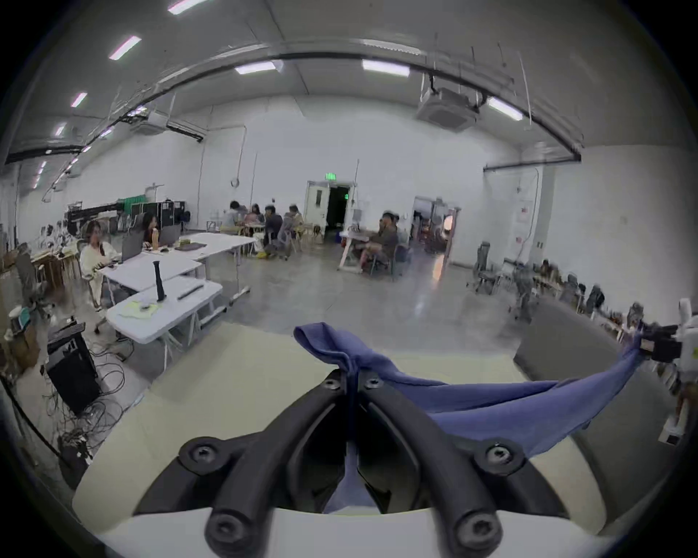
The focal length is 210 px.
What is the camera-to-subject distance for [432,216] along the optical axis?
258.00 inches

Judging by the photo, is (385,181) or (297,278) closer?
(297,278)

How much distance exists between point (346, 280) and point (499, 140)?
309.43 inches

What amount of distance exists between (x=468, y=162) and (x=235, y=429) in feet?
27.182

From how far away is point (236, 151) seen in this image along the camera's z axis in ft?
18.879

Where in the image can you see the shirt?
(491, 408)

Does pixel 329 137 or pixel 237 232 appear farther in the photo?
pixel 329 137

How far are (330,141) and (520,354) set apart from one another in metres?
7.082

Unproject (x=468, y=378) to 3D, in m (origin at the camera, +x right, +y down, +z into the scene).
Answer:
(0.634, 0.529, 0.905)

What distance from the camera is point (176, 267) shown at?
115.2cm

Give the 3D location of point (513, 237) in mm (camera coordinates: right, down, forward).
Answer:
(6187, -1575, 6095)

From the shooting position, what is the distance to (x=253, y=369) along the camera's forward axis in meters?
0.820

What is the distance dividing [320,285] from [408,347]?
180.0 centimetres

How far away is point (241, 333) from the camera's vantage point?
1050 mm

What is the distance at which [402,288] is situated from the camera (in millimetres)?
3813

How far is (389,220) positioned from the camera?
152.74 inches

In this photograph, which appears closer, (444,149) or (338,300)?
(338,300)

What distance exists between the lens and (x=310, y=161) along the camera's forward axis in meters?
5.945
